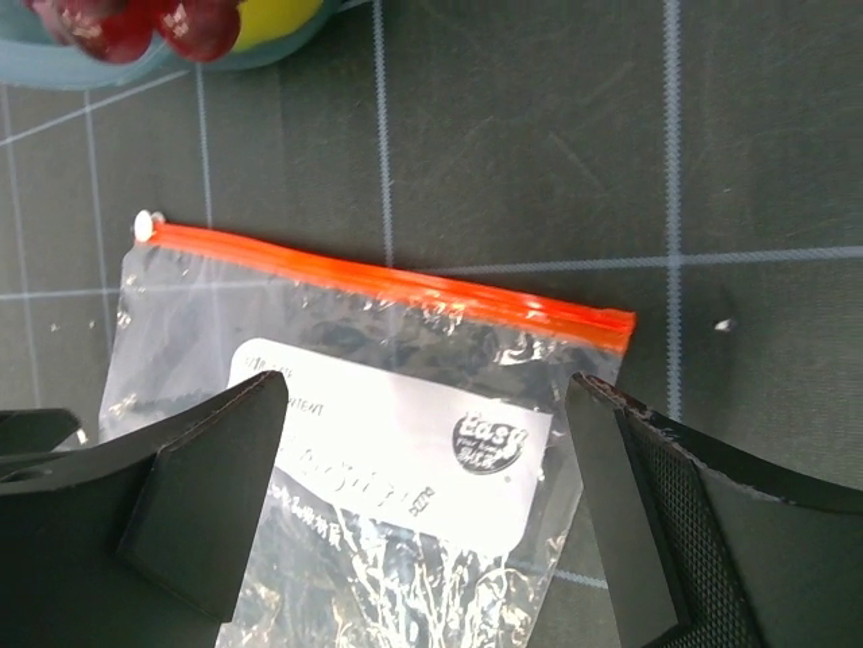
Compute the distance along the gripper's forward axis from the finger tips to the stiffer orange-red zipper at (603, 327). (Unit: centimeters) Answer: 2.6 cm.
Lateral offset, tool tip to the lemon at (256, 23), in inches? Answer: Left by 2.3 in.
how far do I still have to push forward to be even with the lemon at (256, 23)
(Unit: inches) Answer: 4.3 in.
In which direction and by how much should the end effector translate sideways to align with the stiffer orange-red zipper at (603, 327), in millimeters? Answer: Right by 57 mm.
